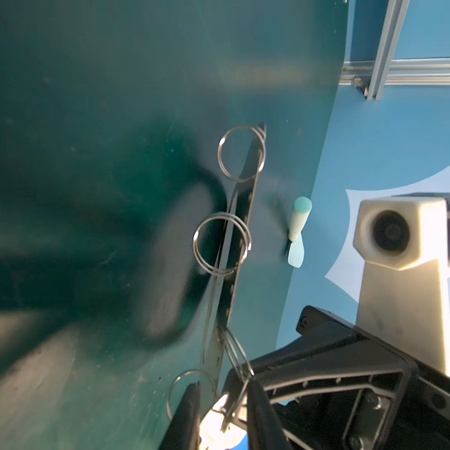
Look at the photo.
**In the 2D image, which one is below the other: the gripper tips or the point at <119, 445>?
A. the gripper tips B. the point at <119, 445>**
B

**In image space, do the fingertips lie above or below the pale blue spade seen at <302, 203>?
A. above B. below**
B

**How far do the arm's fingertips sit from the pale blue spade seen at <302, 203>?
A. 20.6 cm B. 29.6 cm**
B

